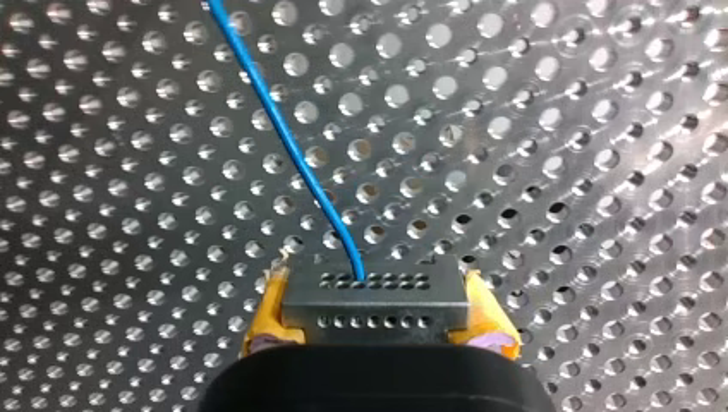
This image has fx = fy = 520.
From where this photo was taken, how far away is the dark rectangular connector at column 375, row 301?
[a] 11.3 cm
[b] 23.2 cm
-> [a]
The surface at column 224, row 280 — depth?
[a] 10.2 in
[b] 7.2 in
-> [a]
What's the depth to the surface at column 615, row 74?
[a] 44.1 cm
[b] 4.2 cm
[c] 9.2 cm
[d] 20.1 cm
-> [d]
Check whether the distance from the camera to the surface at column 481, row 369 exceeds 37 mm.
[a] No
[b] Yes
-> [b]
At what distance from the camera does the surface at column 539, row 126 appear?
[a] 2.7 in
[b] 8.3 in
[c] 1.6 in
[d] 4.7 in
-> [b]
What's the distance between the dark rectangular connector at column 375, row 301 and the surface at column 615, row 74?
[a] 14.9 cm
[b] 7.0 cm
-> [a]
